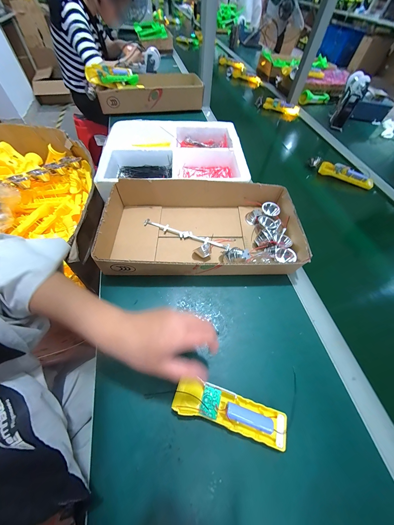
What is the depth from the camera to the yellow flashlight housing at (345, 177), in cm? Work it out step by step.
Opposite edges: (318, 167), (373, 185)
True size across the view ≈ 19.0 cm
Size in pixels = √((373 - 318)² + (185 - 167)²) = 58 px
Focal length ≈ 190 px
Distance from the camera = focal length · true size / size in pixels = 190 · 19.0 / 58 = 62.2 cm
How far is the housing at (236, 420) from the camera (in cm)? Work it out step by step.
Opposite edges: (174, 393), (286, 433)
True size across the view ≈ 17.4 cm
Size in pixels = √((286 - 174)² + (433 - 393)²) = 119 px
Distance from the camera = focal length · true size / size in pixels = 190 · 17.4 / 119 = 27.8 cm
